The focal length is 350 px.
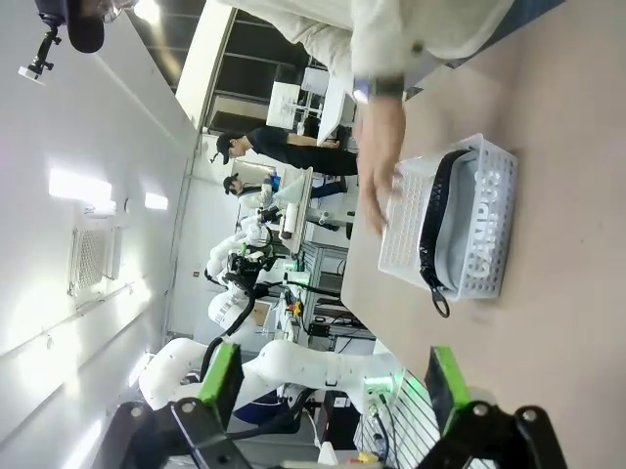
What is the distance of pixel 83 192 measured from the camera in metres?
2.270

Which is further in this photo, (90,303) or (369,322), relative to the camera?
(90,303)

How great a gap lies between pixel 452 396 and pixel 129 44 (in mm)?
3191

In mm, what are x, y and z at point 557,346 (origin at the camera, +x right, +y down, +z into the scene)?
(261, 112, 305)

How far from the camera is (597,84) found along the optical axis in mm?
272

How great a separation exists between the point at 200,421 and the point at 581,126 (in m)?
0.436

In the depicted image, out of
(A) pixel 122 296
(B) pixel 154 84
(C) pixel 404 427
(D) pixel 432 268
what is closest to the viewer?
(D) pixel 432 268

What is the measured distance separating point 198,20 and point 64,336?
521.3cm

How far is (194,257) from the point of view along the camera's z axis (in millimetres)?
5202

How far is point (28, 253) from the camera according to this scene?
168.0cm

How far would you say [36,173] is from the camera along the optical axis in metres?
1.621

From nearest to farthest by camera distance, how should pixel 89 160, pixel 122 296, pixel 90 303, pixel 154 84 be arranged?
pixel 89 160, pixel 90 303, pixel 154 84, pixel 122 296

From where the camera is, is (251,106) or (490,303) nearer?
(490,303)

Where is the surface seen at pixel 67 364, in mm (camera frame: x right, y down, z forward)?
(-1992, 991, 2246)

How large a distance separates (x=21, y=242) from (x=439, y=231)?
2.206 m

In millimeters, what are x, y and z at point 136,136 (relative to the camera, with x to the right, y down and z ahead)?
(-1725, -1035, 3042)

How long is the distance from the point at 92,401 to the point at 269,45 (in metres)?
5.847

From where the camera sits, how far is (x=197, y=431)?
83 mm

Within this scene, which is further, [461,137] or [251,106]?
[251,106]

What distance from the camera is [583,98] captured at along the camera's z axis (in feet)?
0.972

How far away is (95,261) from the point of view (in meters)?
2.696

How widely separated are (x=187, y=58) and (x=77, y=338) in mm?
4632

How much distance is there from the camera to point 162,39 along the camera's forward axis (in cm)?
484.1
